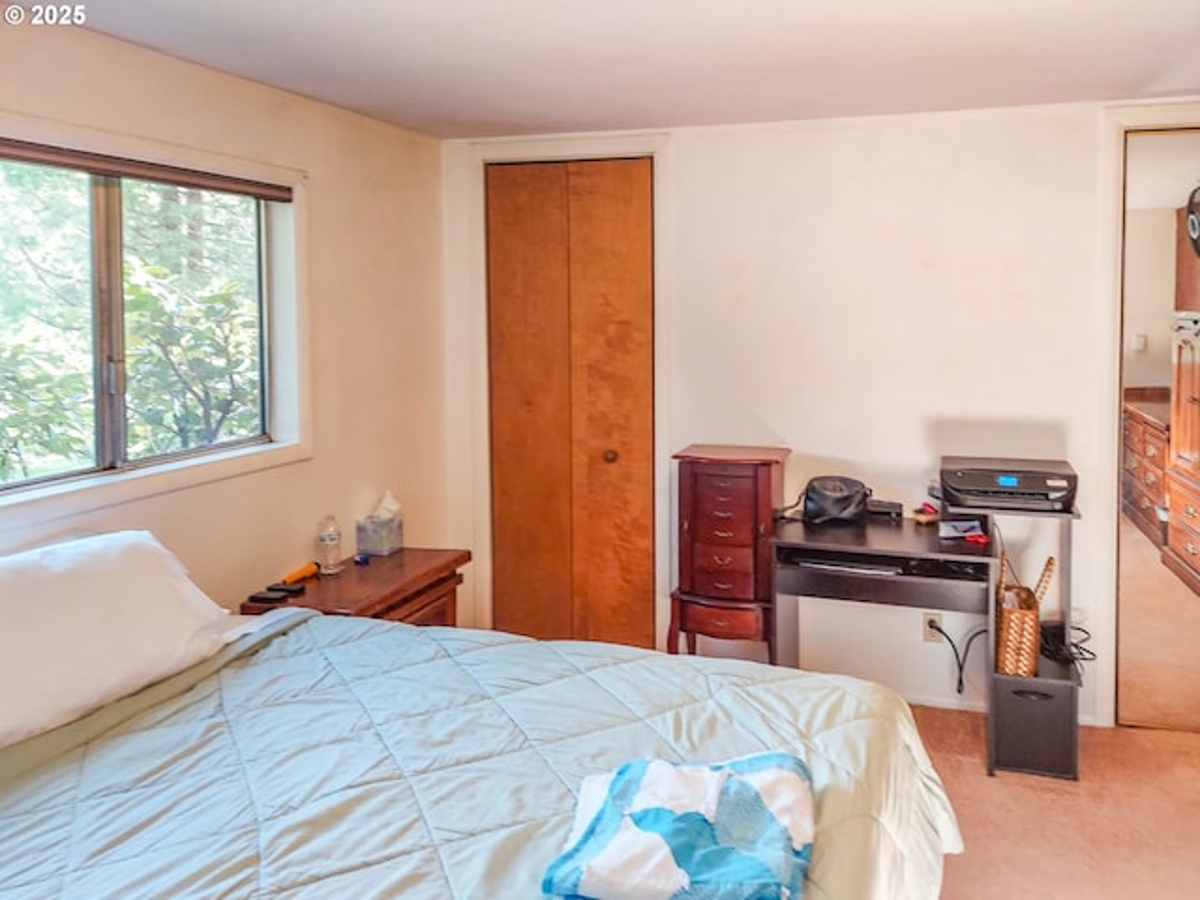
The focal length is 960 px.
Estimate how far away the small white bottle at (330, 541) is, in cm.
326.4
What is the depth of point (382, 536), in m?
3.46
